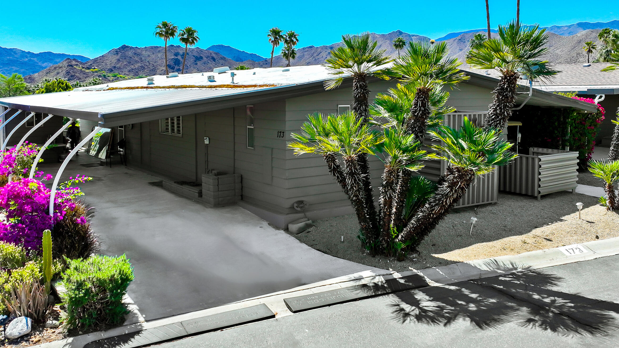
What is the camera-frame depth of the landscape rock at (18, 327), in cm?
445.7
